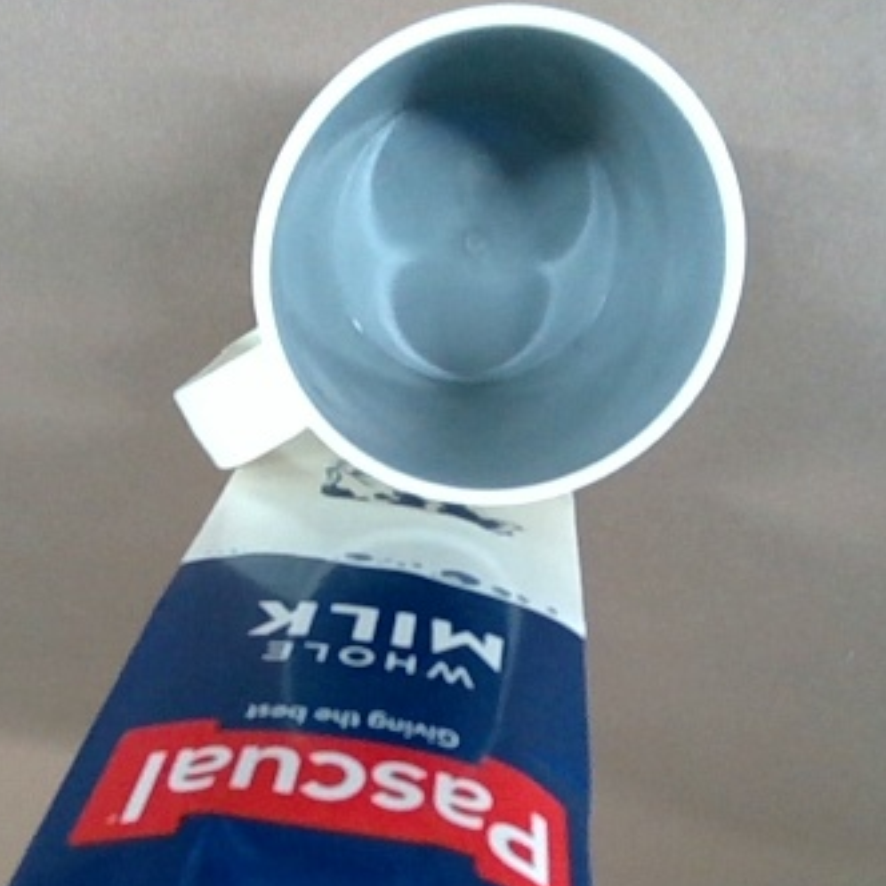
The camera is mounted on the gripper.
the cup grasp width: 0.08 metres
the cup z-depth: 0.26 metres
